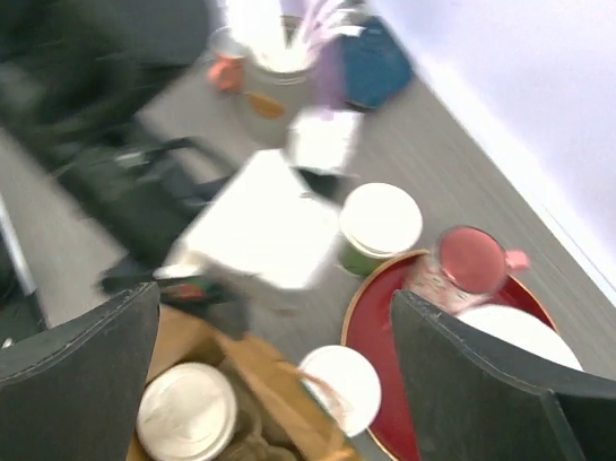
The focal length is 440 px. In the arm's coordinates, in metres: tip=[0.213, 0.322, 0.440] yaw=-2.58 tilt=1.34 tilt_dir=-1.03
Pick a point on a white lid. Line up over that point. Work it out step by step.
White lid: pixel (187, 410)
Spot straight below the gripper: (270, 309)
Offset right in the picture ≈ -0.051 m
Offset up in the picture ≈ -0.007 m
Picture right, in the arm's axes = (cos(yaw), sin(yaw)) = (cos(-2.58), sin(-2.58)) = (-0.846, -0.533)
Picture up, in the arm's axes = (-sin(yaw), cos(yaw)) = (0.533, -0.846)
Move = offset right × picture right + offset up × picture up = -0.051 × (-0.846, -0.533) + (-0.007) × (0.533, -0.846) = (0.039, 0.033) m
Target = tip + move = (0.213, 0.322) + (0.039, 0.033) = (0.252, 0.355) m
Distance to move = √(0.039² + 0.033²) = 0.051 m
Lined up before the move (within 0.02 m)? 0.051 ≥ 0.02, so no
